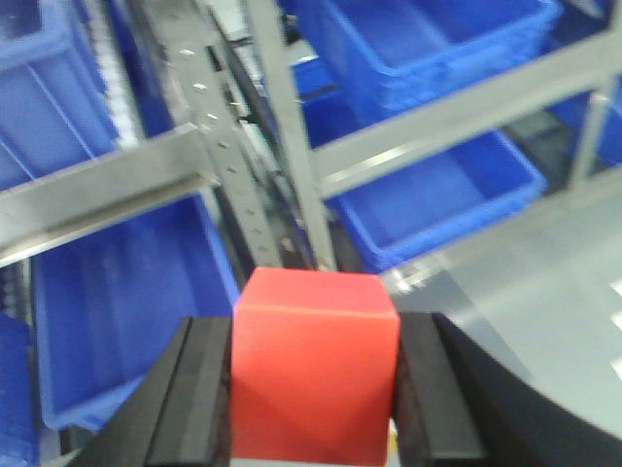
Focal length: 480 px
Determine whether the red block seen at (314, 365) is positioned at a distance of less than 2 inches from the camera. No
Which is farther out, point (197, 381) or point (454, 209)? Point (454, 209)
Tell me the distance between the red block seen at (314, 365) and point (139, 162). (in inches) 21.1 inches
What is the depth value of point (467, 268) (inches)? 50.0 inches
